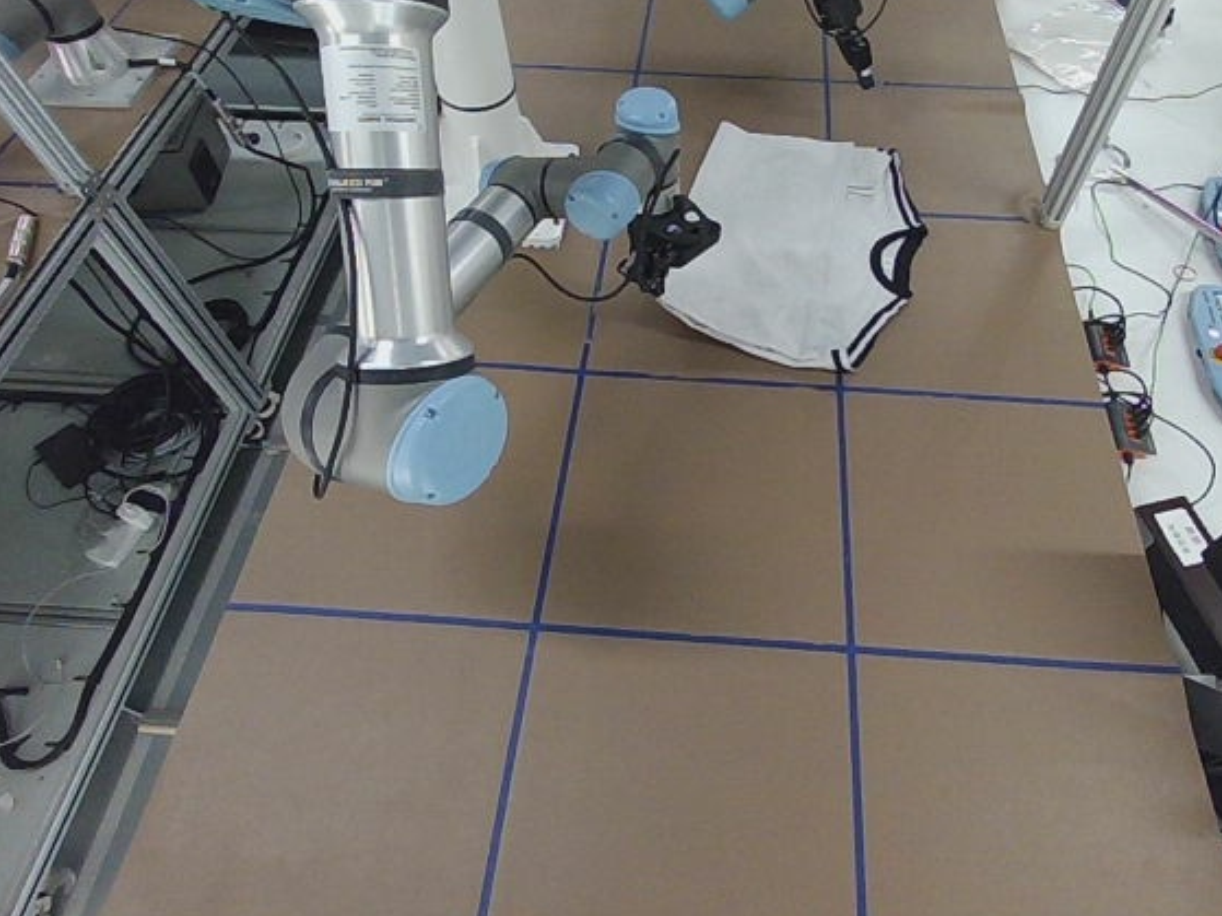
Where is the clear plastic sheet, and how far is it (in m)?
(1072, 36), 1.972 m
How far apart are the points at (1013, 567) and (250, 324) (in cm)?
205.3
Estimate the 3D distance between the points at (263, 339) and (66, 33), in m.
0.824
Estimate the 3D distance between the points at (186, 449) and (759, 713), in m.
1.711
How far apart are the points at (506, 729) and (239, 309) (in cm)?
179.3
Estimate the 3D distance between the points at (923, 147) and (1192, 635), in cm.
96.8
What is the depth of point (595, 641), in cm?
101.1
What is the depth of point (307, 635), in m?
1.016
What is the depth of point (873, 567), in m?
1.071
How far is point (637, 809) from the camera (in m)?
0.907
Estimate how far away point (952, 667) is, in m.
0.993
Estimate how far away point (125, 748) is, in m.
1.744
